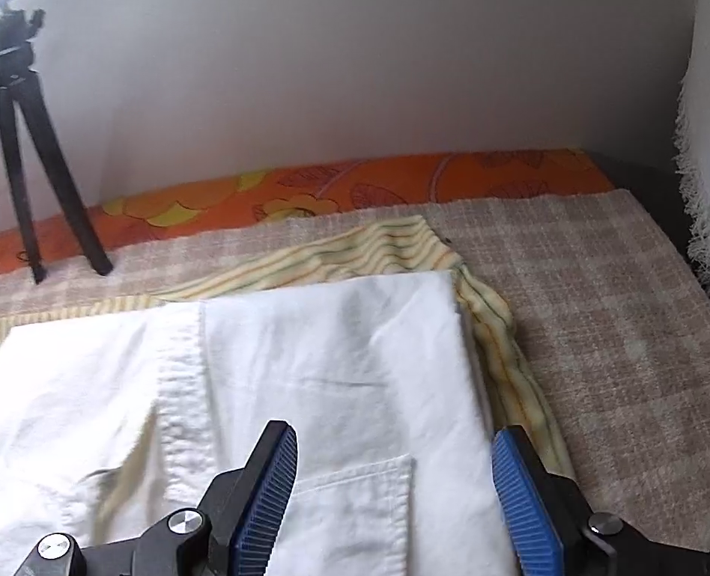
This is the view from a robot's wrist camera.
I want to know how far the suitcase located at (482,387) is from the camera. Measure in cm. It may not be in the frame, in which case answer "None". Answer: None
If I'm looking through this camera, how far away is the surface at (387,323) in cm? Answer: 21.1
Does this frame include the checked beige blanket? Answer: Yes
